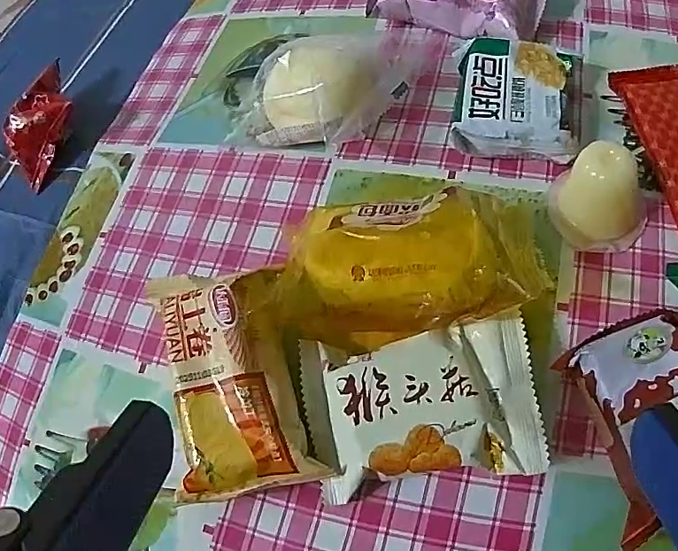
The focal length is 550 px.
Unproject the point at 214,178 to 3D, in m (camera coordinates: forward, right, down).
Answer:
(0.288, -0.068, -0.052)

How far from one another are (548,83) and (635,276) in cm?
10.1

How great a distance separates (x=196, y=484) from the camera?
0.619 ft

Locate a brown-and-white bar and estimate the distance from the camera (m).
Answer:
(650, 387), 0.165 m

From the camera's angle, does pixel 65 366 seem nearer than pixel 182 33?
Yes

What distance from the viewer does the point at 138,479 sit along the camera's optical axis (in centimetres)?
9.1

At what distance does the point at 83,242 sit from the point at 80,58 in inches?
7.94

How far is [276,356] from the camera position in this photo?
0.209 metres

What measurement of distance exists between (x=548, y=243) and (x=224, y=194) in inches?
6.50

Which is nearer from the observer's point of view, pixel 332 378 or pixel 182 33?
pixel 332 378

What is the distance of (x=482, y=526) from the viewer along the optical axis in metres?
0.179

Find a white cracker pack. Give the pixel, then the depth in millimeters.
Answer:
(428, 405), 188 millimeters

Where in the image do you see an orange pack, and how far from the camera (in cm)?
(225, 378), 19.5 cm

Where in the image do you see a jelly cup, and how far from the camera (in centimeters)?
(601, 192), 19.9 centimeters

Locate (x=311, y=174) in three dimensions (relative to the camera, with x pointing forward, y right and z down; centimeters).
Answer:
(27.3, -1.5, -5.1)

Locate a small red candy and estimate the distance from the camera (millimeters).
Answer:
(36, 126), 308 millimeters

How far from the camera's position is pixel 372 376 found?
19.8 cm

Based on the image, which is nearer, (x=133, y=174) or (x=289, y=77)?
(x=289, y=77)

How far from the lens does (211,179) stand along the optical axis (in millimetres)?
289

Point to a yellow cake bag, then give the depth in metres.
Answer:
(402, 263), 0.188 metres

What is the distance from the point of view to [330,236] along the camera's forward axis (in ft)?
0.667

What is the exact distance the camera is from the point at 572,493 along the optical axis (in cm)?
17.6

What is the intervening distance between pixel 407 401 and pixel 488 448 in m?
0.034
